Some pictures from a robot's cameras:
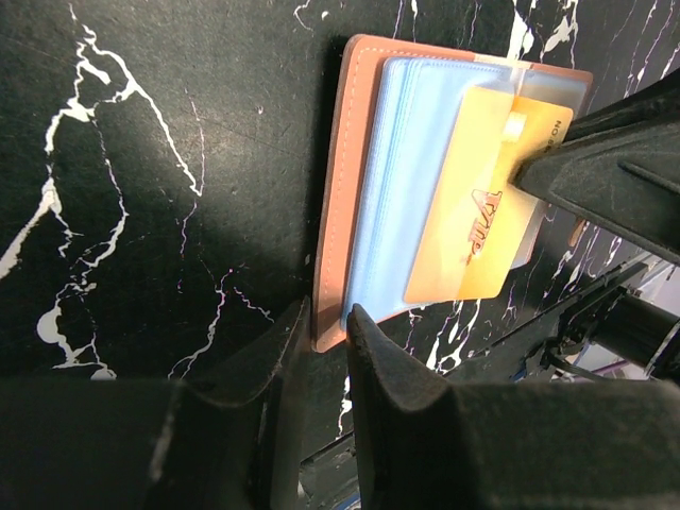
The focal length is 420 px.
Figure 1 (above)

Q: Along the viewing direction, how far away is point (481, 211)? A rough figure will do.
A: around 6 inches
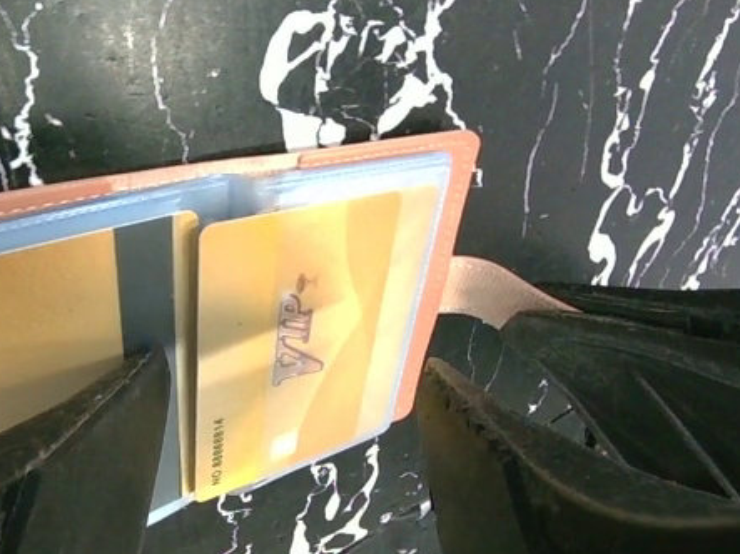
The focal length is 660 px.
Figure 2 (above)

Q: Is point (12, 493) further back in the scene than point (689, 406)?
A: no
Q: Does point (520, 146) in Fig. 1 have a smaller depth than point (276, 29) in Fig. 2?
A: no
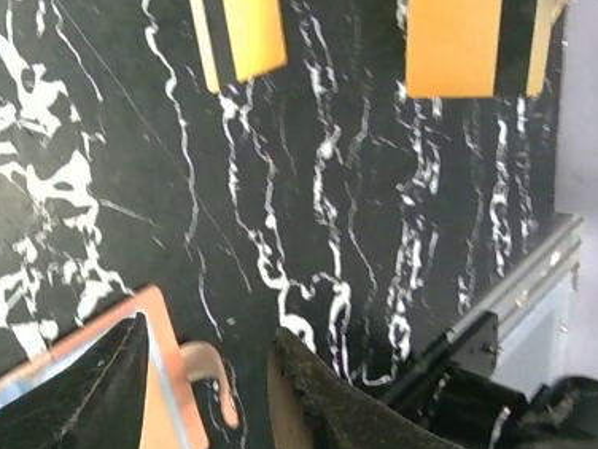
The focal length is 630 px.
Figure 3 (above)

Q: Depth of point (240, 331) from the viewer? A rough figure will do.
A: around 13 inches
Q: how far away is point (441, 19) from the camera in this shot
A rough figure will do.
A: around 10 inches
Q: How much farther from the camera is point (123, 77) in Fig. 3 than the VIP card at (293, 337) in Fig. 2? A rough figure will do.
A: 3 inches
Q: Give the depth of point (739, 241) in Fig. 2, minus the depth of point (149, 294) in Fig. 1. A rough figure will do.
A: 11 inches
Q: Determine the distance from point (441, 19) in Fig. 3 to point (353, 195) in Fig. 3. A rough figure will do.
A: around 6 inches
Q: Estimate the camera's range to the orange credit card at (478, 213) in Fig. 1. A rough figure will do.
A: around 6 inches
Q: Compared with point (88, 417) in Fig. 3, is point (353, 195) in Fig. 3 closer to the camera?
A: no
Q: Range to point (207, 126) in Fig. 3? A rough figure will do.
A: around 11 inches
